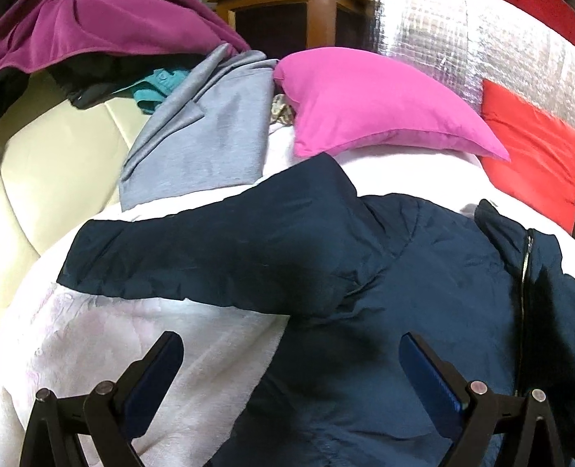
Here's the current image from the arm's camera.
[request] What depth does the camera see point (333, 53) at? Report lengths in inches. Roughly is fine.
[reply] About 14 in from the camera.
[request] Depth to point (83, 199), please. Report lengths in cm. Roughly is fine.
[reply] Close to 33 cm.
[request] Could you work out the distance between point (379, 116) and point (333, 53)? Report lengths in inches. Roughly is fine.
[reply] Somewhere around 7 in.
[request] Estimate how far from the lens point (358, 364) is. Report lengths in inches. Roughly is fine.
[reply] I'd say 7 in.
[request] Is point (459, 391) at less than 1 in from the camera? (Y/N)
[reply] N
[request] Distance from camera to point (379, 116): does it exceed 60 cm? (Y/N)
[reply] N
